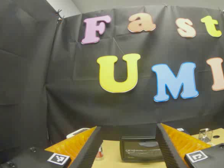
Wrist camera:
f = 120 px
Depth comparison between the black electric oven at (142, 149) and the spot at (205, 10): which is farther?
the spot at (205, 10)
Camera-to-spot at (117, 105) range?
about 36.0 inches
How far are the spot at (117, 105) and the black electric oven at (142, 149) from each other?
about 17.4 inches
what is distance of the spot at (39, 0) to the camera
about 35.7 inches
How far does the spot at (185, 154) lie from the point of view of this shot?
about 2.7 inches
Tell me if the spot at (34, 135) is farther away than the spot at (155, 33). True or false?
false
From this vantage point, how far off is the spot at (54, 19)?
about 47.7 inches
